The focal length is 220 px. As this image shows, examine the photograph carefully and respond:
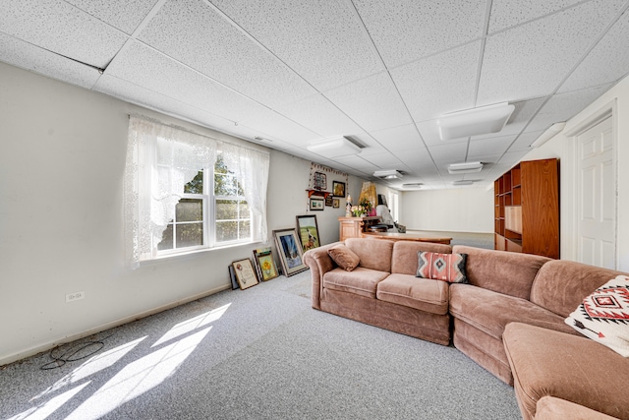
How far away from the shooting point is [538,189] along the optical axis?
2.97 metres

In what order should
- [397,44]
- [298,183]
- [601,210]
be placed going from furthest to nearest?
[298,183] → [601,210] → [397,44]

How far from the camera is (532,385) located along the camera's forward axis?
3.40 ft

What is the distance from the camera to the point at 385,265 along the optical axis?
287cm

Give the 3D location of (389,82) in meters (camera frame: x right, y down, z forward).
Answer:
(0.65, -1.11, 1.88)

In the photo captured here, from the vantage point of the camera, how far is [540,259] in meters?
2.03

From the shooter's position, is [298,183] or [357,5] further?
[298,183]

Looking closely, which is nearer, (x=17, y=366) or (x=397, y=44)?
(x=397, y=44)

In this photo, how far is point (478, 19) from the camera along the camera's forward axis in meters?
1.24

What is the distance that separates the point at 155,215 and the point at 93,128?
1005 mm

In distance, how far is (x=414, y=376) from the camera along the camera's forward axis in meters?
1.64

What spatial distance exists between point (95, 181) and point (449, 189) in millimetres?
11851

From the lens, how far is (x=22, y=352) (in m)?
1.79

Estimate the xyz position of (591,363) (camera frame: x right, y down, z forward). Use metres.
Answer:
(1.39, 0.77, 1.09)

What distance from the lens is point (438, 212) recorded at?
415 inches

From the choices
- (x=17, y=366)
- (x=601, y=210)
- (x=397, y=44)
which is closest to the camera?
(x=397, y=44)

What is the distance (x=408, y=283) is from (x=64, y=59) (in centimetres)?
351

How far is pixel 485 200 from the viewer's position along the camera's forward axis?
9.64m

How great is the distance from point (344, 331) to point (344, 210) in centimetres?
429

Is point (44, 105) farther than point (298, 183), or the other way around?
point (298, 183)

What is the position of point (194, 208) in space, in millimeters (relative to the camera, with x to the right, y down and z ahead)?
(-1694, -28, 3062)

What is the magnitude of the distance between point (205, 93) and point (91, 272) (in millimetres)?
2080

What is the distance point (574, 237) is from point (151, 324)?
196 inches
